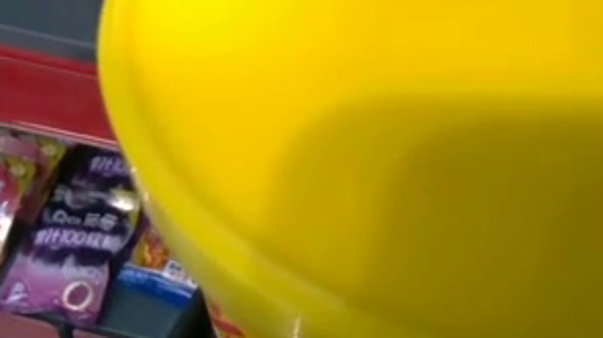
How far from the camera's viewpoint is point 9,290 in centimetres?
72.0

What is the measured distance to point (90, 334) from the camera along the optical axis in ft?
2.275

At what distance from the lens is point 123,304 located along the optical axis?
700 millimetres

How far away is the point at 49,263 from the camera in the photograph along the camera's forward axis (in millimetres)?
725

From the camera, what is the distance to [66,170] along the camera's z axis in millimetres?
797

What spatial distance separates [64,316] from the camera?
0.698 meters

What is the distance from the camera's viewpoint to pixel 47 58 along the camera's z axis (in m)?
0.328

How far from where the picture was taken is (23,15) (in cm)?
34.7
